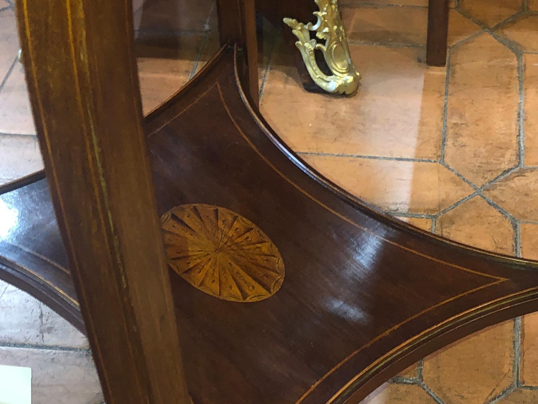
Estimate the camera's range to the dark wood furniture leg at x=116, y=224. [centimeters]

78.4 cm

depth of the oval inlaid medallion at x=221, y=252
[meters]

1.171 m

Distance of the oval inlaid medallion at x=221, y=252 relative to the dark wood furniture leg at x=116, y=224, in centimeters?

38.9 cm

